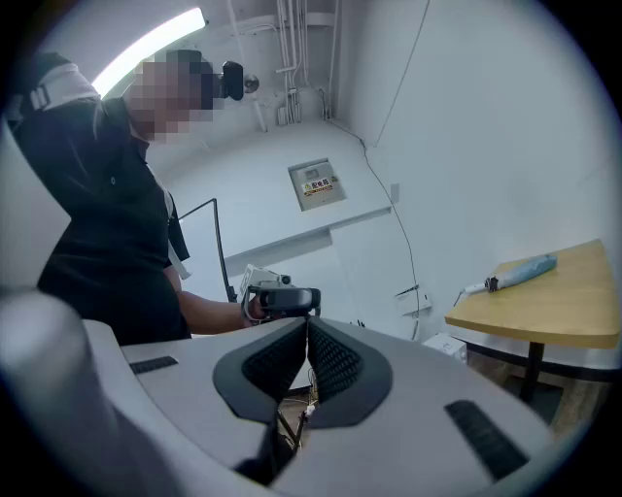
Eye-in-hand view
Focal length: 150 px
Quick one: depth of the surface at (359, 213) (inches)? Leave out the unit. 50.3
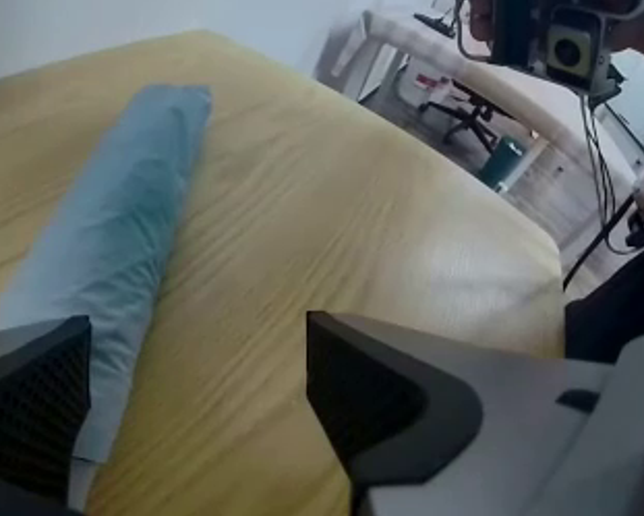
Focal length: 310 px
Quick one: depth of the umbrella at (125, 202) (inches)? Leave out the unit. 5.4
